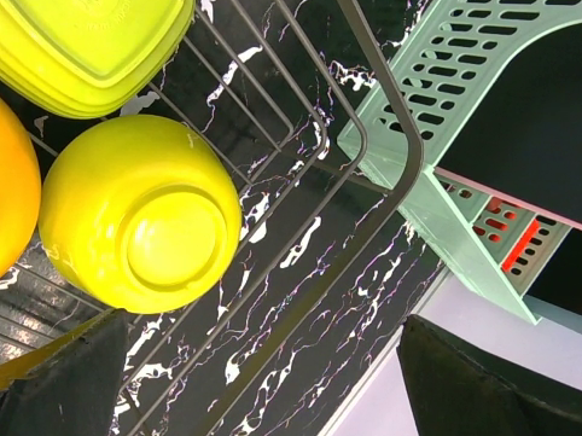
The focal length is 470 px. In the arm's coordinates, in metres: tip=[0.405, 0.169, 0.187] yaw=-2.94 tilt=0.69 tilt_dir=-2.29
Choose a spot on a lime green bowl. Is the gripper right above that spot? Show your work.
Lime green bowl: pixel (56, 28)
Going straight down, the gripper lands at: (146, 223)
Gap right in the image ≈ -0.024 m
Gap up in the image ≈ 0.083 m
Image right, in the arm's axes = (cos(yaw), sin(yaw)) = (cos(-2.94), sin(-2.94)) = (-0.980, -0.200)
Image up, in the arm's axes = (-sin(yaw), cos(yaw)) = (0.200, -0.980)
Move = gap right · image right + gap up · image up = -0.024 · (-0.980, -0.200) + 0.083 · (0.200, -0.980) = (0.040, -0.077) m
New position = tip + move = (0.405, 0.169) + (0.040, -0.077) = (0.445, 0.092) m
Distance to move = √(0.040² + (-0.077)²) = 0.087 m
Lined up (within 0.02 m)? 0.087 ≥ 0.02, so no
